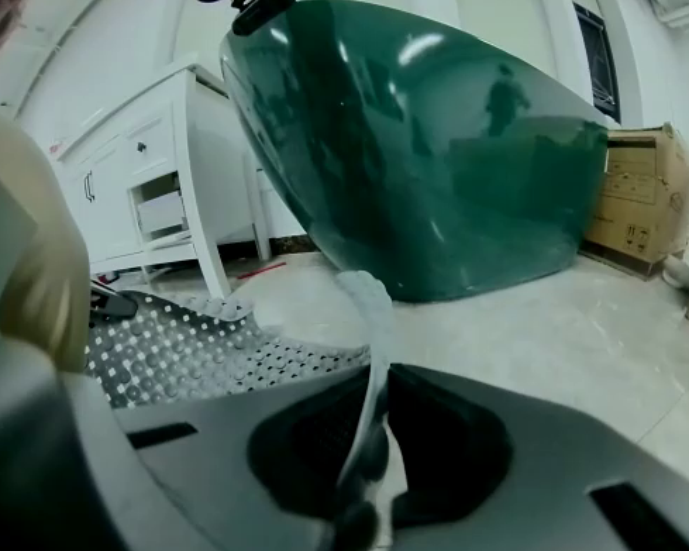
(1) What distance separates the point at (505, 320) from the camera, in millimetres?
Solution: 388 mm
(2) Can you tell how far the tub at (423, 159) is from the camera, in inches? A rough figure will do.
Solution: 13 in
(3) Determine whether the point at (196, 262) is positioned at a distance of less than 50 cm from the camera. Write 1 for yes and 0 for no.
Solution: 0
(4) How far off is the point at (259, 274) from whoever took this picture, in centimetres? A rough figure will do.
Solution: 90 cm
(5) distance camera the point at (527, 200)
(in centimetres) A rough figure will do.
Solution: 36 cm
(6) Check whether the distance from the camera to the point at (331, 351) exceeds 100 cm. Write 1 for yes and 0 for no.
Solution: 0
